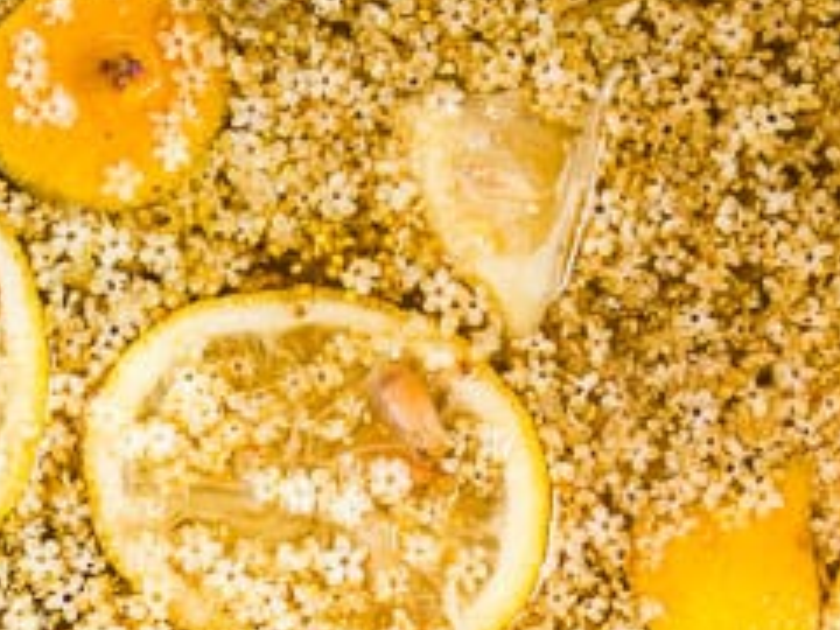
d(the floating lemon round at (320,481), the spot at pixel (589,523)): 3.5 centimeters
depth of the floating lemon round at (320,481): 44.9 centimeters
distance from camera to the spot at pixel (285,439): 45.0 centimeters
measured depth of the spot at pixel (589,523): 45.3 centimeters
